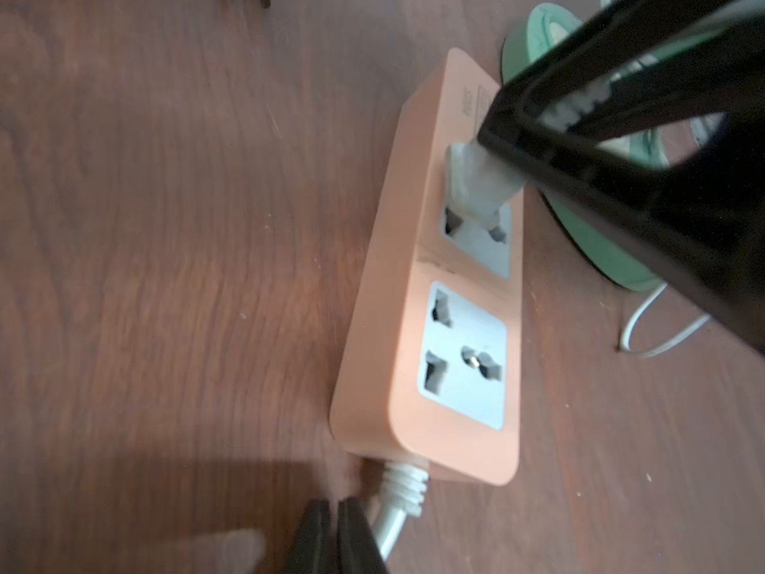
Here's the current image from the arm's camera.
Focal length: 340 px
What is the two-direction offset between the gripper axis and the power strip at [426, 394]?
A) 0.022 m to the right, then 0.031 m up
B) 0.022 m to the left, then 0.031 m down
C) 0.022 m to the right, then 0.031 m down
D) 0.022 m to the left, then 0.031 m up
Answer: A
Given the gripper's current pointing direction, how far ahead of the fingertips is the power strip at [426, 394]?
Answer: 0.006 m
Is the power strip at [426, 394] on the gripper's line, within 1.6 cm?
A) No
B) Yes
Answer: A
